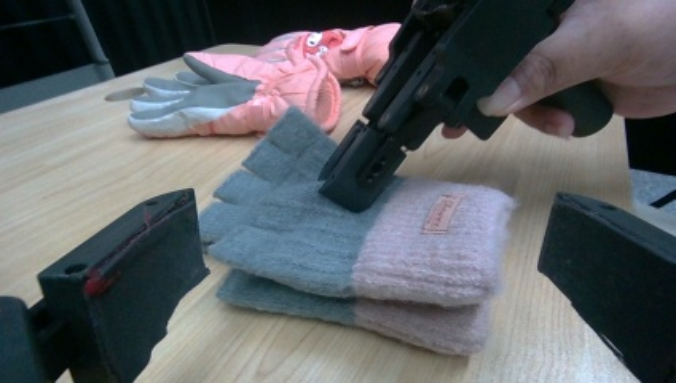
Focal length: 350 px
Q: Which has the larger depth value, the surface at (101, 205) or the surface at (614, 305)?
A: The surface at (101, 205).
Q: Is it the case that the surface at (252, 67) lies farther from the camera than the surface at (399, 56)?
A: Yes.
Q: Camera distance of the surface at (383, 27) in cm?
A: Around 37.4 cm.
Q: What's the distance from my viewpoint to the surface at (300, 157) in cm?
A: Around 19.5 cm.
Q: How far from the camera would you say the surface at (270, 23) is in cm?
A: Around 128.3 cm.
